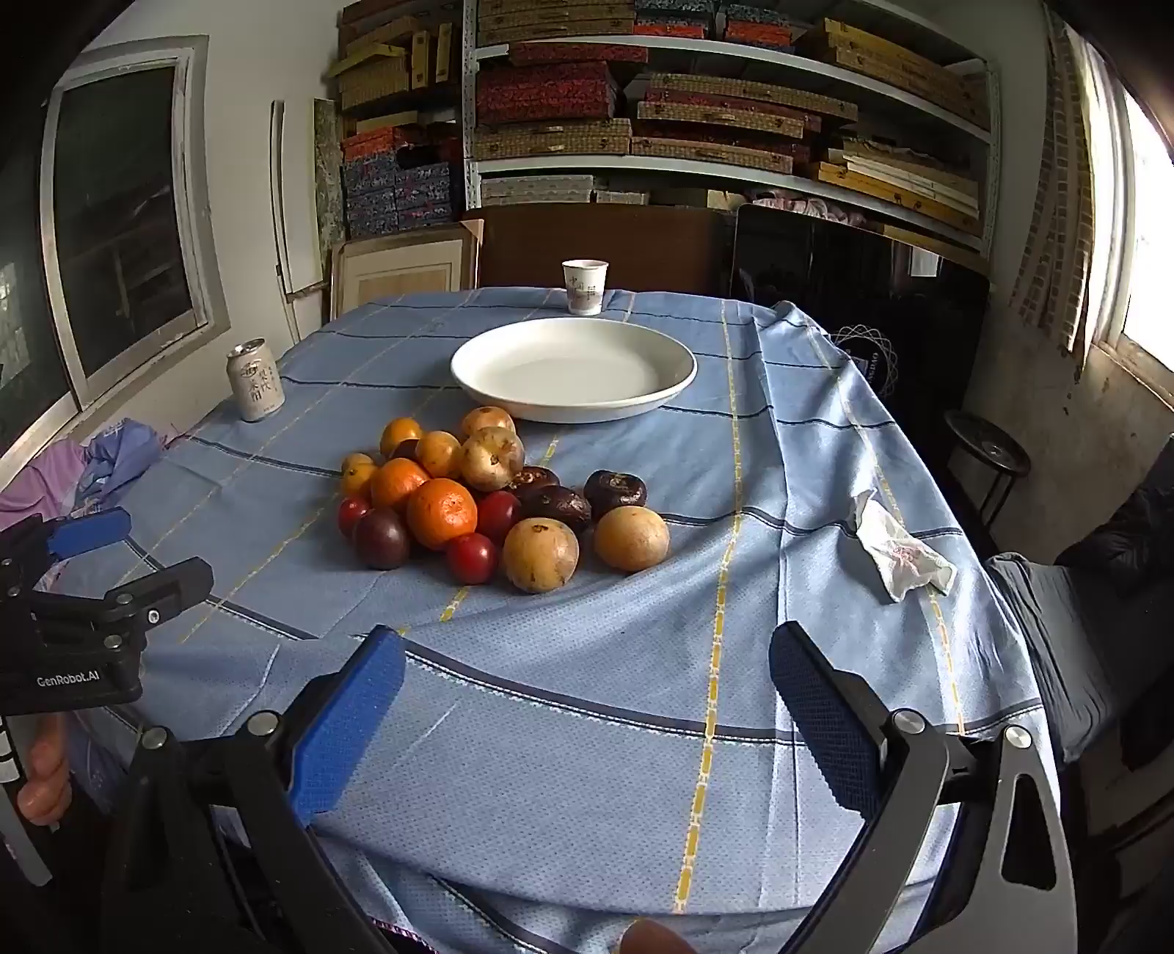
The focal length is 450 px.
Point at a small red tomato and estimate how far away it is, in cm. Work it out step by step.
Position in the image: (470, 555)
Edges: (465, 534), (481, 583)
Size in pixels = √((481 - 465)² + (583 - 534)²) = 52 px
Actual size ≈ 2.9 cm
Distance from the camera = focal length · actual size / size in pixels = 450 · 2.9 / 52 = 25.1 cm
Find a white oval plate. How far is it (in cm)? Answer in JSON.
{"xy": [544, 369], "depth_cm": 49.7}
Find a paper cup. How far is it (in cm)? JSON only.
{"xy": [585, 276], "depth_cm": 63.7}
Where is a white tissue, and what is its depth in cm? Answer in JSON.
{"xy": [907, 564], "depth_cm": 25.3}
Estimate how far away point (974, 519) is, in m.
1.089
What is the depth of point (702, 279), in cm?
132.5
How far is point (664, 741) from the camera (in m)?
0.184
